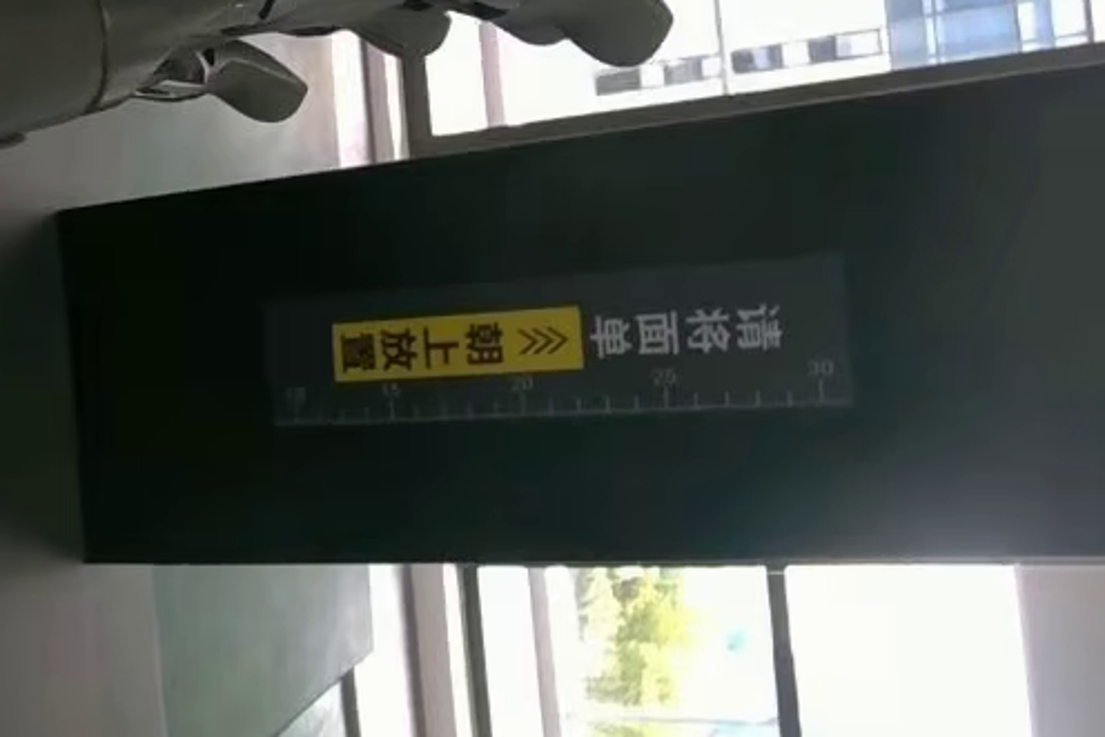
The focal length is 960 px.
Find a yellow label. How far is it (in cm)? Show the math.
Pixel: (495, 341)
Opposite edges: (332, 352), (581, 337)
Span in pixels = √((581 − 332)² + (352 − 337)²) = 249 px
True span ≈ 8.9 cm
Depth = focal length × true span ÷ span in pixels = 960 × 8.9 ÷ 249 = 34.3 cm
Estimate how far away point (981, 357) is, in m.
0.279
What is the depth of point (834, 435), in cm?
29.1
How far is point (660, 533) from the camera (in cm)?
30.8
